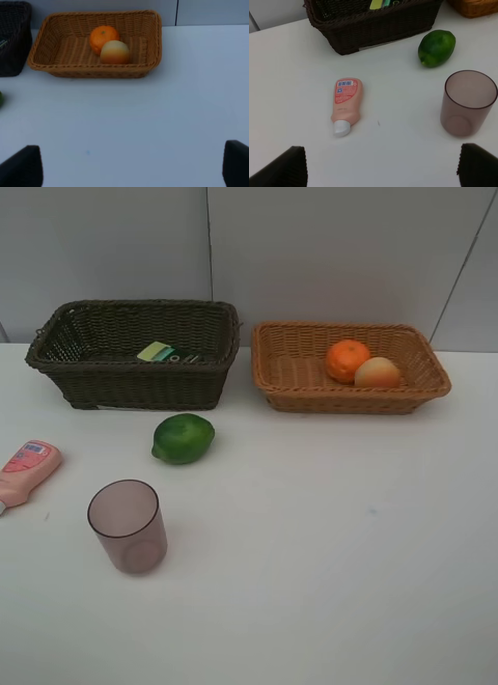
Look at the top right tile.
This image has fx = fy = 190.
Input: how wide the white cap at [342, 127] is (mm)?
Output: 29 millimetres
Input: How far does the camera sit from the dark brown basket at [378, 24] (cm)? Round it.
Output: 45 centimetres
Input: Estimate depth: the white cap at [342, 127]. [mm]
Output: 357 millimetres
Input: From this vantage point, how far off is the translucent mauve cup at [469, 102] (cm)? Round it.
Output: 32 centimetres
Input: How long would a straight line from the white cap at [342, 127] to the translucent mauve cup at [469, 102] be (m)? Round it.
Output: 0.23 metres
